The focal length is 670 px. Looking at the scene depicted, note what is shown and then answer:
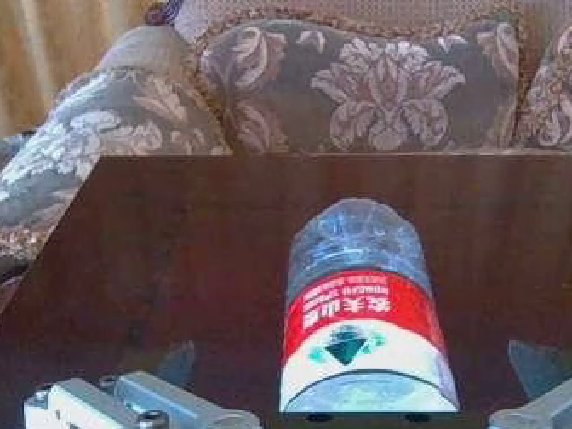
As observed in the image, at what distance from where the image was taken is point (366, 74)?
4.521ft

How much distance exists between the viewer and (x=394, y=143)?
1373 millimetres

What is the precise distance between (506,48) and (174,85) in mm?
703

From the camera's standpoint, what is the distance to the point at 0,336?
0.344m

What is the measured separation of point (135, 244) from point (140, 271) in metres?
0.029

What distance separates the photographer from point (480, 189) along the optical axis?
17.56 inches

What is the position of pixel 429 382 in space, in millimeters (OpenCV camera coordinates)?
(50, 58, 232)

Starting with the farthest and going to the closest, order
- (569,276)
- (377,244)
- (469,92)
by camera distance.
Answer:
(469,92), (569,276), (377,244)

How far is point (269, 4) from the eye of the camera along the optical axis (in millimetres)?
1477

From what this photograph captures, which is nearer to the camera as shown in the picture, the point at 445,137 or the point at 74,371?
the point at 74,371

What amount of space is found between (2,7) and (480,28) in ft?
4.970

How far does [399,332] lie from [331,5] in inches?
53.55

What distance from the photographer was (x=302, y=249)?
314mm

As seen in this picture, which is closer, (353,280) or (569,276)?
(353,280)

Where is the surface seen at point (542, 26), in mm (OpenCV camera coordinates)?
(567, -417, 1445)

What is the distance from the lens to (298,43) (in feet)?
4.477

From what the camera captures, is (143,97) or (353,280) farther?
(143,97)

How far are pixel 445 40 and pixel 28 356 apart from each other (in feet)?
4.127

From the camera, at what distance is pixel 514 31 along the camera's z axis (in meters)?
1.417

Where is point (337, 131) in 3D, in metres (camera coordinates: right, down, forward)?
(0.109, -0.172, 1.391)

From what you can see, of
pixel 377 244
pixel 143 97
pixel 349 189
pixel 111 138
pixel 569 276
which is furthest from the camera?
pixel 143 97

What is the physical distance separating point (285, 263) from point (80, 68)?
2.050 m

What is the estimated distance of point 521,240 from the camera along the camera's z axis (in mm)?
392
